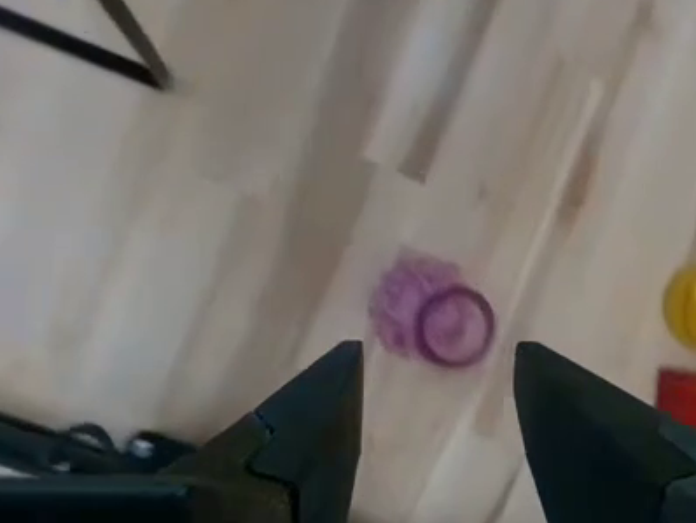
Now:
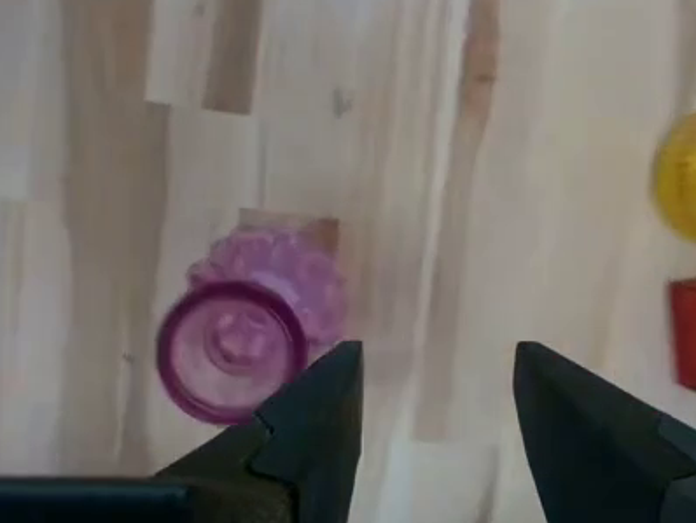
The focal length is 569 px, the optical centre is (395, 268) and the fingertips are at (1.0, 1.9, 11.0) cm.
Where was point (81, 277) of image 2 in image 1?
[282, 261]
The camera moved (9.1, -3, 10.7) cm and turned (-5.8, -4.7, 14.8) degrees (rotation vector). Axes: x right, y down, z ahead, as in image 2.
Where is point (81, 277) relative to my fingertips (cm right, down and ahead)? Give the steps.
In image 1: (282, 261)
Lens distortion: small
Without the rotation = (282, 261) rotated by (5.8, 4.7, -14.8) degrees = (324, 227)
Disparity in x = 324 - 81 = 243 px
Pixels from centre = 324 - 395 = -71 px
Depth = (focal length * move right - pixels from centre * move ahead) / disparity = (569 * 9.1 - (-71) * 10.7) / 243 = (5177.9 - (-759.7)) / 243 = 5937.6 / 243 = 24.4 cm
Right of the camera = (x - centre x) * depth / focal length = (81 - 395) * 24.4 / 569 = -13.5 cm
Down from the camera = (y - centre y) * depth / focal length = (277 - 268) * 24.4 / 569 = 0.4 cm
Offset = (right, down, depth) - fingertips = (-13.5, 0.4, 24.4) - (1.0, 1.9, 11.0) = (-14.5, -1.5, 13.4) cm
Would closing now pinch that exact spot? no
